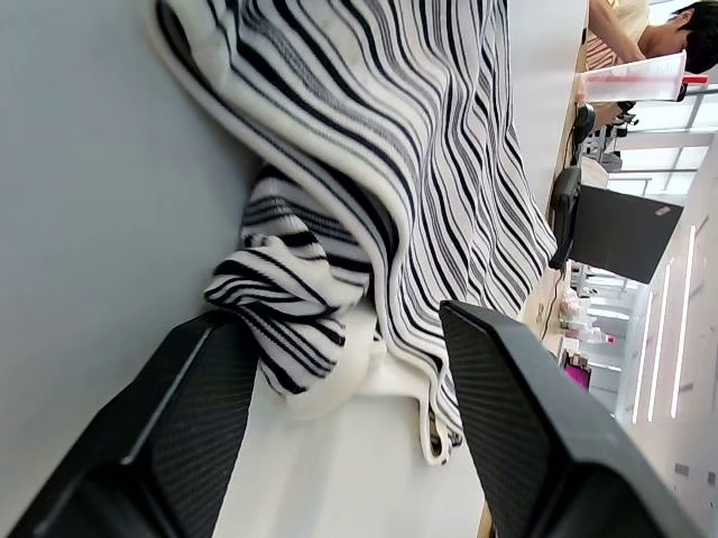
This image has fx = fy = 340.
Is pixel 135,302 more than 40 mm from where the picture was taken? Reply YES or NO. YES
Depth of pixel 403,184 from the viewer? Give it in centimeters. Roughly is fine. It's about 9 cm away.
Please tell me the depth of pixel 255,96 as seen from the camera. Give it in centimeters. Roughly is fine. It's about 7 cm away.
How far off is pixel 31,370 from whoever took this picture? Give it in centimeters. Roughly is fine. I'd estimate 6 cm.
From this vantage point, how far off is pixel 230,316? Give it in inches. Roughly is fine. Depth: 3 in.
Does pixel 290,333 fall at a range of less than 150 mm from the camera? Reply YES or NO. YES
